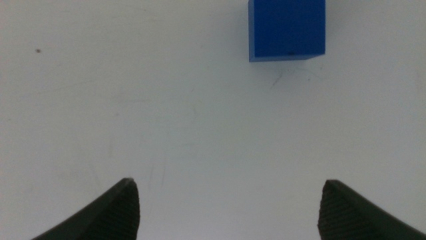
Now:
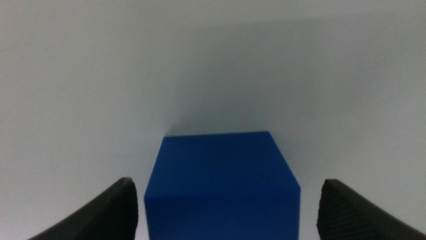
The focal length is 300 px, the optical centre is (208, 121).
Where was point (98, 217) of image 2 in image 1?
on the gripper
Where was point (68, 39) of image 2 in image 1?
out of view
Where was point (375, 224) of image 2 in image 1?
on the gripper
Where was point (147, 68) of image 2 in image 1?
out of view
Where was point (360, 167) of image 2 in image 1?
[358, 33]
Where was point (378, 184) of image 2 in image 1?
[370, 45]
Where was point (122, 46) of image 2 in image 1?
out of view
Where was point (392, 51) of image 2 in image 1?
out of view
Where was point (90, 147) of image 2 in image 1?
[202, 17]
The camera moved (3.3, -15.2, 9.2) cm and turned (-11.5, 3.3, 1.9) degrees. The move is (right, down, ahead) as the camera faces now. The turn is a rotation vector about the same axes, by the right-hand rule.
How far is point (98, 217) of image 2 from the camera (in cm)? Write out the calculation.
Same point in image 1: it moves with the camera, so can't triangulate
Depth ≈ 8.5 cm
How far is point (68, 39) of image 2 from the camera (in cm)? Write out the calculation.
Same point in image 1: out of view, so can't triangulate
Depth ≈ 13.0 cm
